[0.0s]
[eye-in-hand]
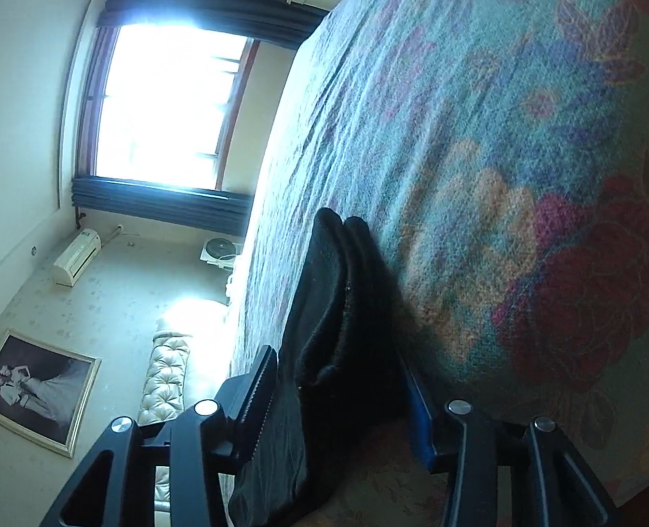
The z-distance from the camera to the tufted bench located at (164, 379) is 1.64 m.
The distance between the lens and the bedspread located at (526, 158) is 0.07 m.
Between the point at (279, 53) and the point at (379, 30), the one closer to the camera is the point at (379, 30).
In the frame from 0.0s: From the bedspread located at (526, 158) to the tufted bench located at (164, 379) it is 2.07 m.
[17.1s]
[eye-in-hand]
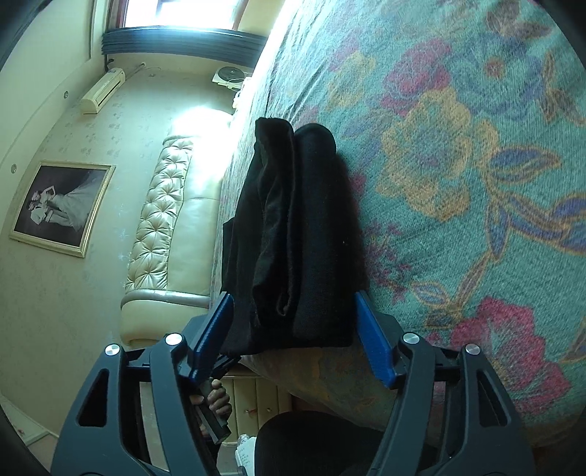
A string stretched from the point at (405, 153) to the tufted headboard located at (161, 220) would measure 1.50 m.
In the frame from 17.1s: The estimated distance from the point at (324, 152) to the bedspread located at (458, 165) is 0.10 m.
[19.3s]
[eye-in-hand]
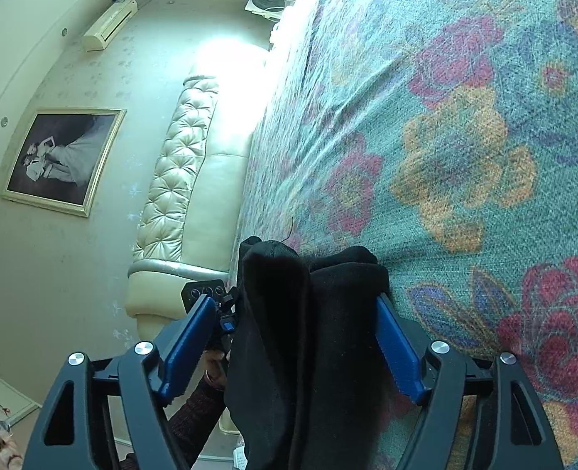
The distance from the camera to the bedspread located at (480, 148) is 0.08 m.
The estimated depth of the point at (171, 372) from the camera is 0.07 m.
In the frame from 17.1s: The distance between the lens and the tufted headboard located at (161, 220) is 1.30 m.
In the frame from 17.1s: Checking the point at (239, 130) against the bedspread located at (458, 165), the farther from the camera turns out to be the point at (239, 130).
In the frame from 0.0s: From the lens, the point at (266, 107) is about 2.67 m away.
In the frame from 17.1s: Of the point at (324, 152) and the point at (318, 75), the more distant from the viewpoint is the point at (318, 75).
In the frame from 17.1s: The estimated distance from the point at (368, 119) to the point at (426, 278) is 0.12 m.
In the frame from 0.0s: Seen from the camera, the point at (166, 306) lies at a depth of 2.43 m.
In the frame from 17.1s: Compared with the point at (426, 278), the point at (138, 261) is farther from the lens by 1.06 m.
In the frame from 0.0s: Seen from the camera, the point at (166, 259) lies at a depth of 2.95 m.
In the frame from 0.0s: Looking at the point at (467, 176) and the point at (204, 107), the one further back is the point at (204, 107).
